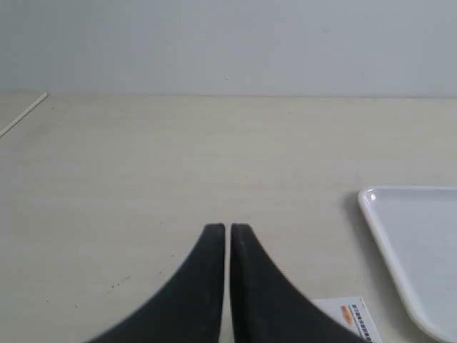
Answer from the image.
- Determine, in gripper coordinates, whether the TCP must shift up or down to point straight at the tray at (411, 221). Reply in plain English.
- To aim directly at the tray at (411, 221), the end effector must shift, in its own frame, down.
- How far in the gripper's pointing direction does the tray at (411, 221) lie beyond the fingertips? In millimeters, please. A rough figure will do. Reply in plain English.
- To be level with the tray, the gripper must still advance 231 millimeters.
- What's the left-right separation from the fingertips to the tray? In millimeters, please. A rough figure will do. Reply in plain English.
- Laterally, the tray lies away from the gripper tips by 196 millimeters to the right.
